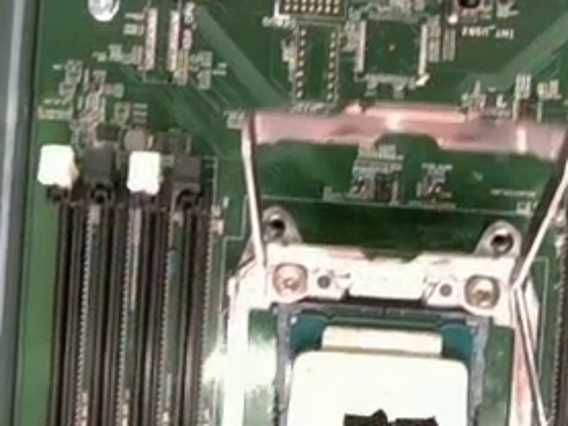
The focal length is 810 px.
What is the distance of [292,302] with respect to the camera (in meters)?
0.199

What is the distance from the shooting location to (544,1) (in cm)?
19.2

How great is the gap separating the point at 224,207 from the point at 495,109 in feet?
0.233

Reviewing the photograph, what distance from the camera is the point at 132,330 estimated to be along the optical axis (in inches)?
8.12

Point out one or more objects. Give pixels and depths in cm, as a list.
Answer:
- cpu cover [409, 123]: 19.5 cm

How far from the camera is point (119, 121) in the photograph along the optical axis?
20.4 cm

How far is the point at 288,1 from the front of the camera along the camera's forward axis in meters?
0.197

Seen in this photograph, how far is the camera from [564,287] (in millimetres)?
196

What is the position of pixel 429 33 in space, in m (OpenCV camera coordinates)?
(0.036, -0.044, 0.195)

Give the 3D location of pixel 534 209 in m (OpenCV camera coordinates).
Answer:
(0.062, -0.001, 0.197)

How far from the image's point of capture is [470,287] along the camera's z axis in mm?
193

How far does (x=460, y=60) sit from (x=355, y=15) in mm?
28

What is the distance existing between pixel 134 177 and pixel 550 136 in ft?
0.325

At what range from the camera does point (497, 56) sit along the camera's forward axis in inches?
7.66

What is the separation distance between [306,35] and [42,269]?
87mm
